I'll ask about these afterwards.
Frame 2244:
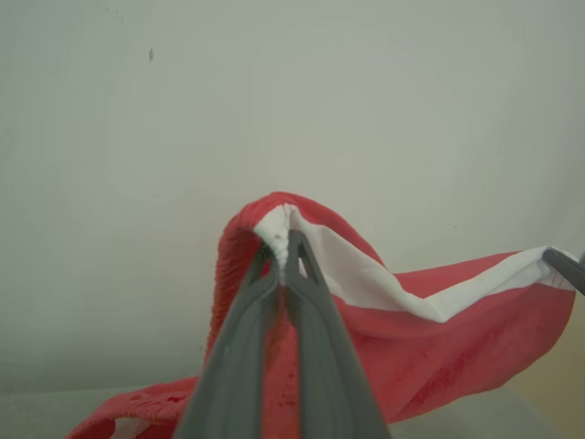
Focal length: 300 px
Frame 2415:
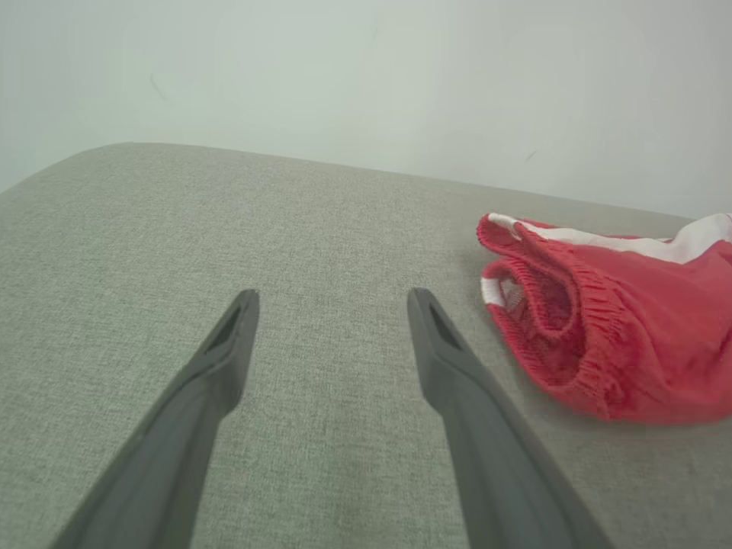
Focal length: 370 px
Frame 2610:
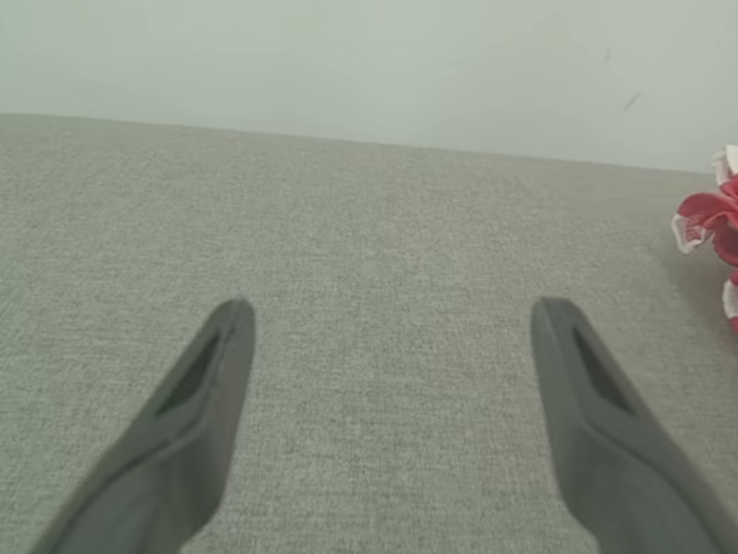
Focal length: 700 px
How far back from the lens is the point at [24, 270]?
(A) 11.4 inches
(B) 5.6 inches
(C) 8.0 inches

(A)

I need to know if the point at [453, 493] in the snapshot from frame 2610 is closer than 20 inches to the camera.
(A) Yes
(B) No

(A)

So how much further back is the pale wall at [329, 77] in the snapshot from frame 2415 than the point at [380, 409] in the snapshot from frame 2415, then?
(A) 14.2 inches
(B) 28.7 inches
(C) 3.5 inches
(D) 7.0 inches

(A)

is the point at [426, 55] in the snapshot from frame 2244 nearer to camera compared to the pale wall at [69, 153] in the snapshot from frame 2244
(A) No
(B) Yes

(A)

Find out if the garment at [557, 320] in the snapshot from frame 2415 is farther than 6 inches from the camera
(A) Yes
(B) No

(A)

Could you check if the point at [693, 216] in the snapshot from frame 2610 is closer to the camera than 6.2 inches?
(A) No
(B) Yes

(A)

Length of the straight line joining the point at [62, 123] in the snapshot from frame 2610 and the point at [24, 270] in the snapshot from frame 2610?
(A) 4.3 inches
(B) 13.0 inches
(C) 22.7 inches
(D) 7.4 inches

(D)

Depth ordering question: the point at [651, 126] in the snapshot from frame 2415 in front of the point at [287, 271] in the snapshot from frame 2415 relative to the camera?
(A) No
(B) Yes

(A)

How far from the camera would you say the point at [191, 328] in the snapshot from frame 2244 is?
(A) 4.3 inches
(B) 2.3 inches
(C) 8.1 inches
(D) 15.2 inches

(D)

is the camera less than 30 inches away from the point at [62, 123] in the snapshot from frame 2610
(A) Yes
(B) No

(A)

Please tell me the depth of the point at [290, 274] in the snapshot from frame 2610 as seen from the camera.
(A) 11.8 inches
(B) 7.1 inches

(A)

